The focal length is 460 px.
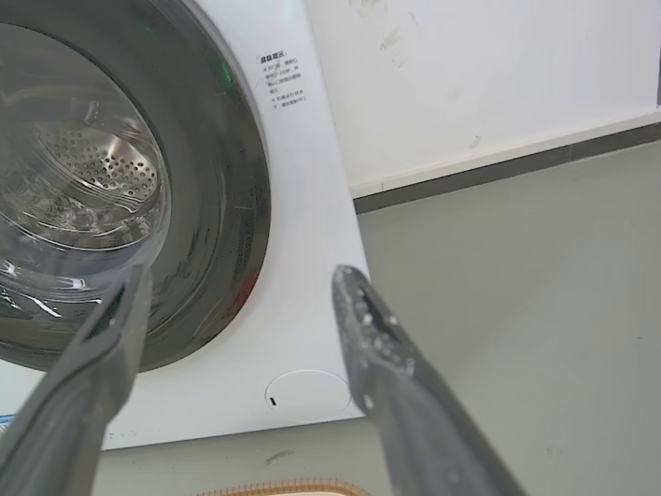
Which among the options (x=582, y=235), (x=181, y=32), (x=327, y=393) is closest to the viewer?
(x=181, y=32)

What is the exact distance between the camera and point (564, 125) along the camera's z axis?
3.677ft

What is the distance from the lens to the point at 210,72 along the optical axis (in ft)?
1.14

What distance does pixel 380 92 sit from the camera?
104.8 centimetres

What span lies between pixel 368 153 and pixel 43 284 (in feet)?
2.62

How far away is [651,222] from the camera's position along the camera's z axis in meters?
0.92

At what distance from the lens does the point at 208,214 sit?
423 mm

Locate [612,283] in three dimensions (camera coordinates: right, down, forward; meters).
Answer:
(0.434, 0.056, 0.818)

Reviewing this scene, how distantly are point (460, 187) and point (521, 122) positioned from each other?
7.16 inches

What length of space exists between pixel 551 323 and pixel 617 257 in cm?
19.3

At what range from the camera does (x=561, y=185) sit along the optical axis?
1.09m

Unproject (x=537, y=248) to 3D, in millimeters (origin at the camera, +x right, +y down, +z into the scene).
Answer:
(368, 0, 934)

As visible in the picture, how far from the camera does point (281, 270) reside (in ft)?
1.68

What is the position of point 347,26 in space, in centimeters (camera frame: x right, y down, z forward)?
(3.2, -45.1, 96.9)

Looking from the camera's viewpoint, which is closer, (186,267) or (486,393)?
(186,267)

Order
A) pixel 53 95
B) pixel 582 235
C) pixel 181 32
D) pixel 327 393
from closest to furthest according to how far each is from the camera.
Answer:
1. pixel 181 32
2. pixel 53 95
3. pixel 327 393
4. pixel 582 235

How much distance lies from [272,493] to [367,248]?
65.8 cm

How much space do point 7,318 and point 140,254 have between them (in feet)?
0.62

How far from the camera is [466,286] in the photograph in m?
0.89

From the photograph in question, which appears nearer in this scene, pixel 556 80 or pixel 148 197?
pixel 148 197

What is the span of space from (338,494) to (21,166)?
1.612ft

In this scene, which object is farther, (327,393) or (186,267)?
(327,393)

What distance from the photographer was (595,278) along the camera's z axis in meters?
0.84
